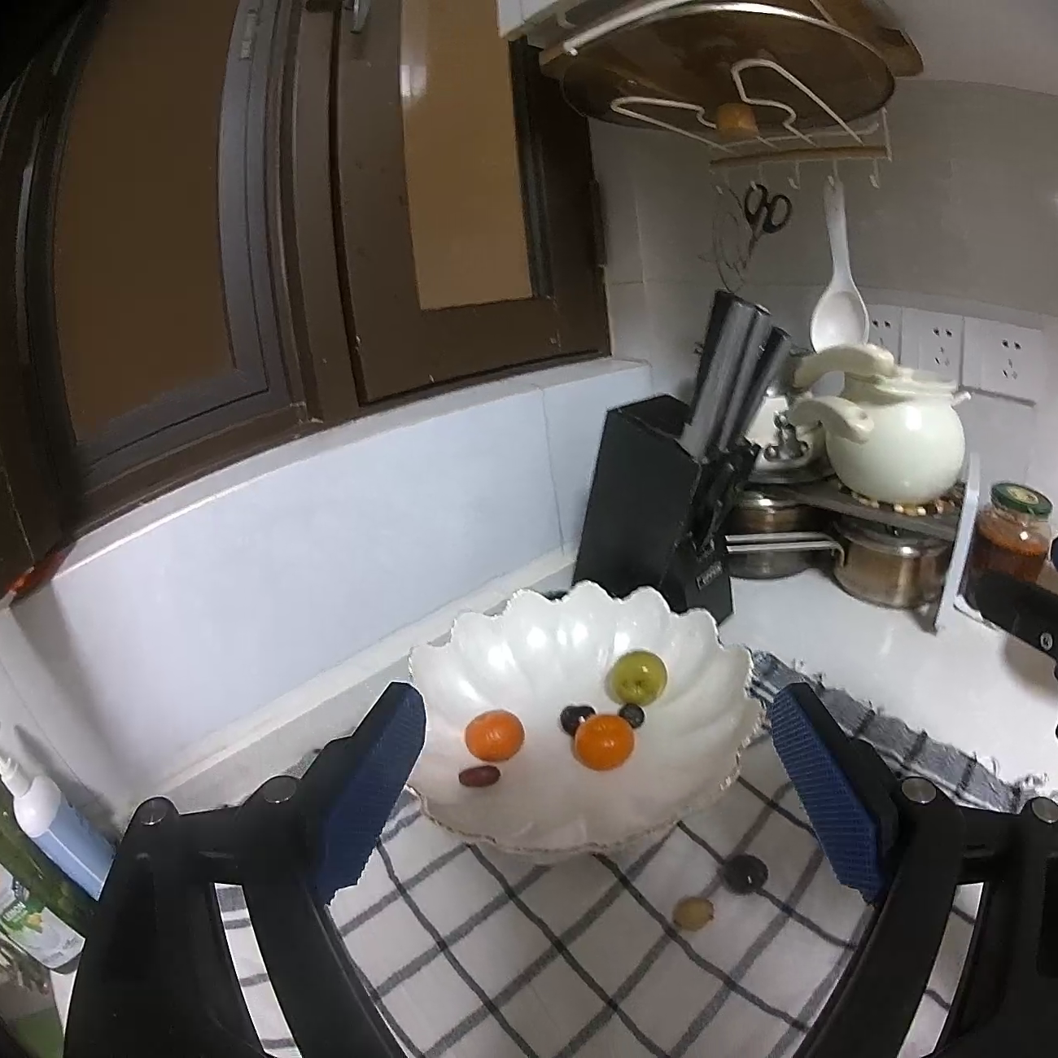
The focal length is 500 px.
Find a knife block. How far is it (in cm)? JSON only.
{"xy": [655, 509], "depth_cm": 43.8}
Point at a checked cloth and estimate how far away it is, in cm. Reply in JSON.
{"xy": [483, 953], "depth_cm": 23.3}
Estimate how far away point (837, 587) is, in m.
0.56
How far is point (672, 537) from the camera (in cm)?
43.7
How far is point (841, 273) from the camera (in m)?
0.45
